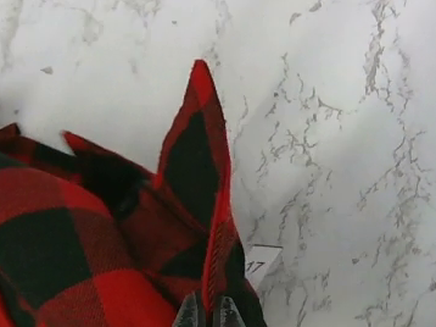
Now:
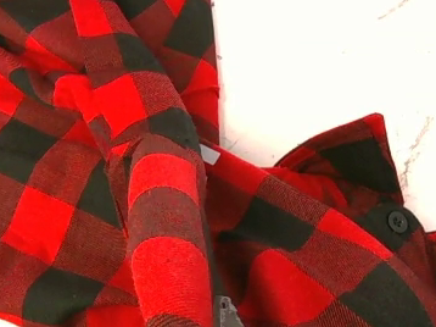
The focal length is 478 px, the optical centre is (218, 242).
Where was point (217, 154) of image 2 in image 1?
out of view
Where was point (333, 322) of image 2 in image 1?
out of view
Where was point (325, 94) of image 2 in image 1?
out of view
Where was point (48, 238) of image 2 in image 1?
out of view
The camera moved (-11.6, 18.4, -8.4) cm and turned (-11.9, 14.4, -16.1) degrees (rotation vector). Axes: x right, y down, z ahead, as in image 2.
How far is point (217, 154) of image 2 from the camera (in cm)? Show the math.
Match in image 1: out of view, so can't triangulate
Depth by eye ≈ 26.1 cm
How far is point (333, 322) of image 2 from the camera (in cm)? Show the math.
Match in image 1: out of view, so can't triangulate
Depth by eye ≈ 20.9 cm
